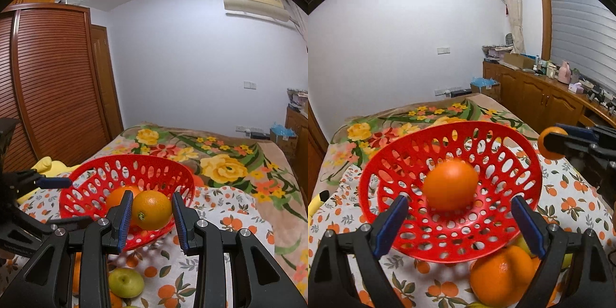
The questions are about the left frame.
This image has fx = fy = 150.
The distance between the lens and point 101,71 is 178 centimeters.
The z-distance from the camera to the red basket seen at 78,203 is 24 centimeters.
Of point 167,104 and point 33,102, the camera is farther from point 167,104.
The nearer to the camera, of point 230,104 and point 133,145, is point 133,145.
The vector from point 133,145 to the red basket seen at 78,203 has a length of 95 centimeters.
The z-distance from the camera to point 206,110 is 185 centimeters.
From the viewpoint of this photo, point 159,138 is 125 centimeters away.
